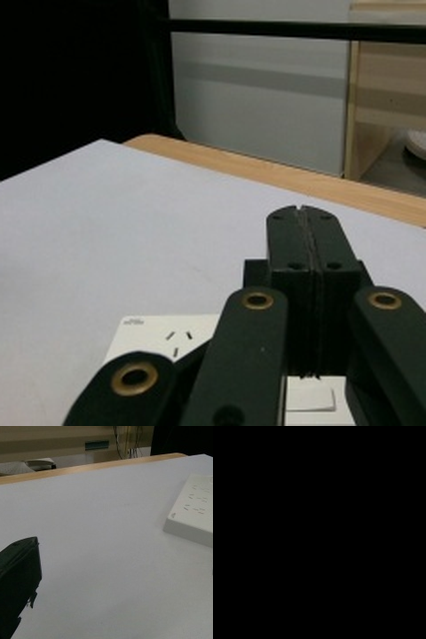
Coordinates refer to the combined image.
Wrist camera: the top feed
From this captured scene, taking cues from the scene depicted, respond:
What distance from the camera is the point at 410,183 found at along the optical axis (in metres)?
1.603

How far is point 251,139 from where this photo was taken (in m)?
1.750

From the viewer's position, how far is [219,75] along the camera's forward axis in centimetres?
169.3

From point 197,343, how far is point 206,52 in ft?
5.274

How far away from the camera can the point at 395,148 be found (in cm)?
190.9

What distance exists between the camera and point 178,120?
195.2 cm

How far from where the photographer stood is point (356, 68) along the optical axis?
4.414 feet

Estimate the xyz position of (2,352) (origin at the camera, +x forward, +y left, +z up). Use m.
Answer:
(0.323, 0.162, -0.108)

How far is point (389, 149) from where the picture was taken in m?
1.905

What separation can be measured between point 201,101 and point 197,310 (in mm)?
1603

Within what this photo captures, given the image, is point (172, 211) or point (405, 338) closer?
point (405, 338)

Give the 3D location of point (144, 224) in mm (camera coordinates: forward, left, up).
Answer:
(456, 76, -13)

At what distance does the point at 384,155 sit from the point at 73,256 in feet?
5.877

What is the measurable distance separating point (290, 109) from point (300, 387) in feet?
4.801

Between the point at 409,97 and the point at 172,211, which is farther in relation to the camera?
the point at 409,97

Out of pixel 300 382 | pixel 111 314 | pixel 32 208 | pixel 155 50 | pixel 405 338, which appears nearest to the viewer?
pixel 405 338

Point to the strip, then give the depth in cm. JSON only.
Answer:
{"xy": [157, 339], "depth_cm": 27.9}

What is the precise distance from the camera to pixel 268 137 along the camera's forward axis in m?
1.691
